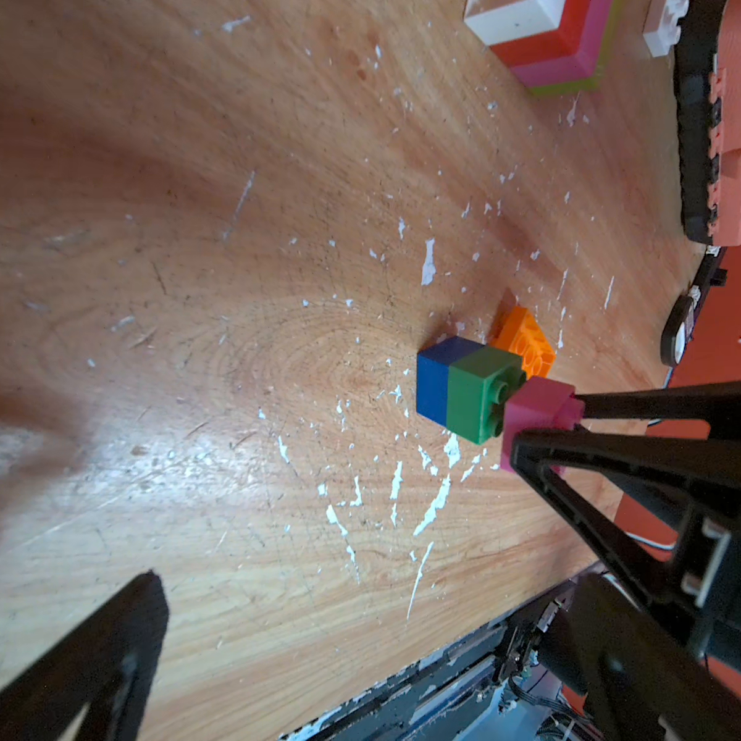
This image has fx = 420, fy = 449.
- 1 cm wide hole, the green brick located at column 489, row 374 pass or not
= no
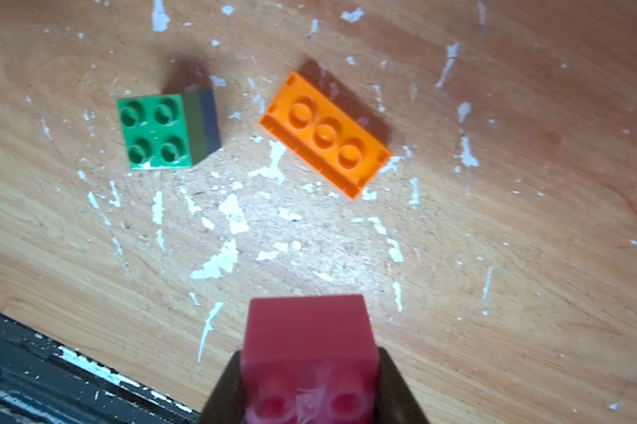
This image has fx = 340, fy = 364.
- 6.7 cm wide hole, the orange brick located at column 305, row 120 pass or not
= yes
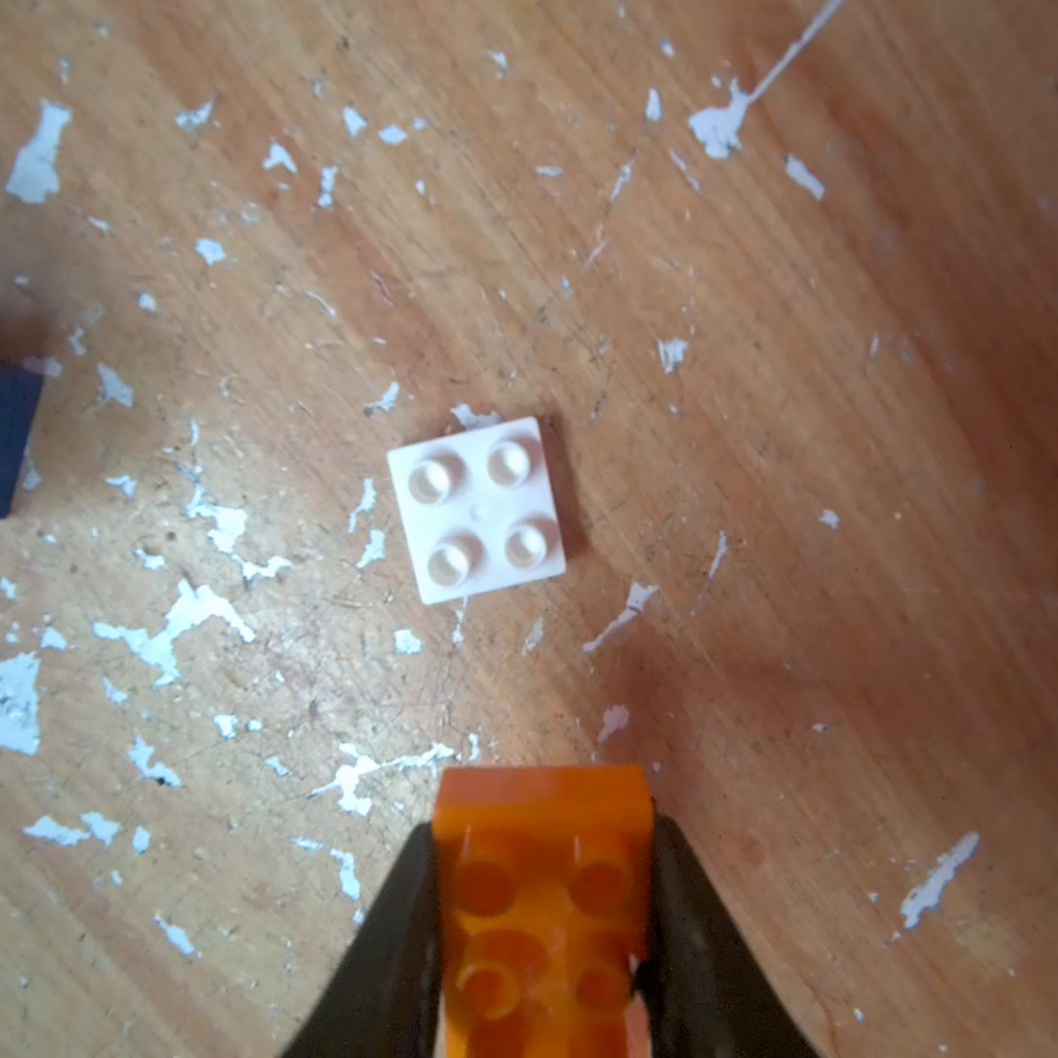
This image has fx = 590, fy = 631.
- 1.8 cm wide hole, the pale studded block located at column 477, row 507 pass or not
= no
